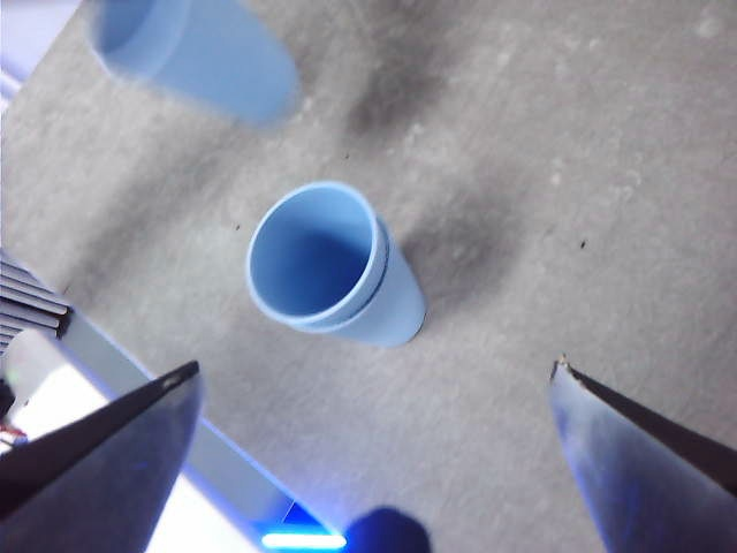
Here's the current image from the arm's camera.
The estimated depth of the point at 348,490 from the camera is 36.3 cm.
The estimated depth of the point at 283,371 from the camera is 41.5 cm.
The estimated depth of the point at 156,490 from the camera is 10.6 cm.
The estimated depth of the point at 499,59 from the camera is 43.6 cm.
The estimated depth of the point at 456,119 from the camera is 43.2 cm.
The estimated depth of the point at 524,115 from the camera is 40.9 cm.
